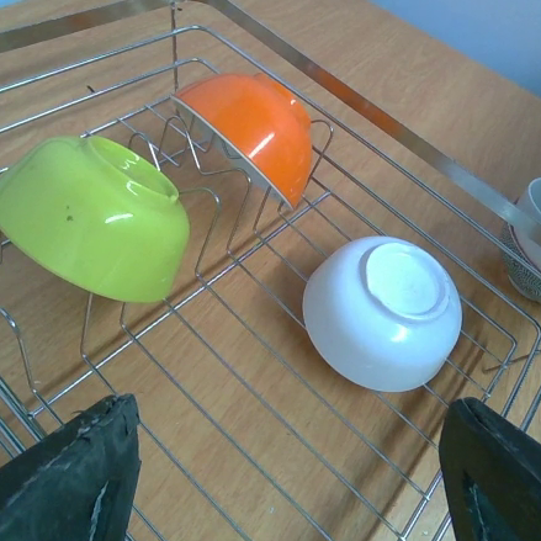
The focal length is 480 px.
> Reply with right or left: which side of the lime-yellow bowl at (x=84, y=206) is the white bowl at (x=380, y=305) on in the image?
right
> In the picture, would the lime-yellow bowl at (x=84, y=206) be moved right or left to get to the rack at (x=270, y=454)?
right
> From this view, does the white bowl at (x=380, y=305) appear narrower than 240 mm?
Yes
